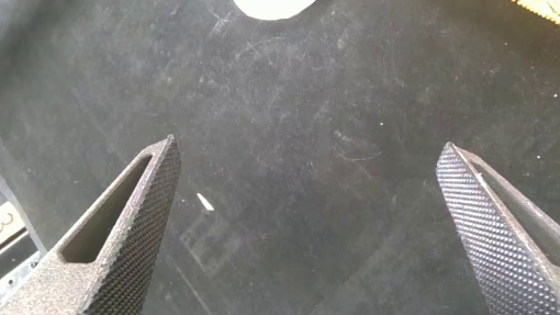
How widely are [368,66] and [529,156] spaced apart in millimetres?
125

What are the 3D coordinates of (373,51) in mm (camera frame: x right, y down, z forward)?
(72, -81, 275)

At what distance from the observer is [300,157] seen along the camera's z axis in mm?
288

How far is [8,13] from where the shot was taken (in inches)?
19.22

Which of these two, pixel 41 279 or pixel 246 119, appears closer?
pixel 41 279

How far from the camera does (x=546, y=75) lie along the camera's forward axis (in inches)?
8.88

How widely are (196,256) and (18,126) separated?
31.5 centimetres

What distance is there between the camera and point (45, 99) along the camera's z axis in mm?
435

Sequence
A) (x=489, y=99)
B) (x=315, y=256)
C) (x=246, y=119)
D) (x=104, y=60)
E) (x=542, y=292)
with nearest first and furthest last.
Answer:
(x=542, y=292) → (x=489, y=99) → (x=315, y=256) → (x=246, y=119) → (x=104, y=60)

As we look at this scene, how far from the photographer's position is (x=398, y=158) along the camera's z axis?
0.26 metres

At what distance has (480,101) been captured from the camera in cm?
23.9

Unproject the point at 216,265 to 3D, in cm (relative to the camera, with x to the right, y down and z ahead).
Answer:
(-5.5, 9.4, 30.8)

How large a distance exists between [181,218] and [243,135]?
0.321 ft

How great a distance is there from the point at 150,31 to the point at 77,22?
0.400 ft

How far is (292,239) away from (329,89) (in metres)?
0.12

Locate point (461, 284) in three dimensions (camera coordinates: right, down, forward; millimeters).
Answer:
(119, 83, 228)

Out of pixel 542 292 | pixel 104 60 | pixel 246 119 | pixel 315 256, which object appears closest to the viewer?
pixel 542 292

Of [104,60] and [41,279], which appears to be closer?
[41,279]

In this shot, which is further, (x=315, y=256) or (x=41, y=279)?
(x=315, y=256)

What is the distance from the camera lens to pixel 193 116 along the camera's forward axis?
0.34 meters

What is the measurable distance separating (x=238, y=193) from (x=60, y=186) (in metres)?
0.24

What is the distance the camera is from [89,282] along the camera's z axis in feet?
0.25

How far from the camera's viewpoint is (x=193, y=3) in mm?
358
